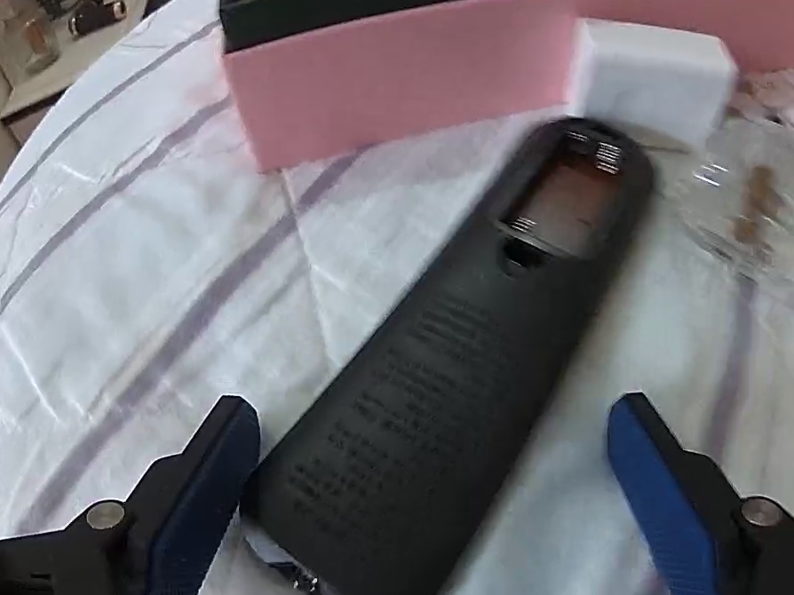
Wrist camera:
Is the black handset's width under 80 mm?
yes
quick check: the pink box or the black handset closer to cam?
black handset
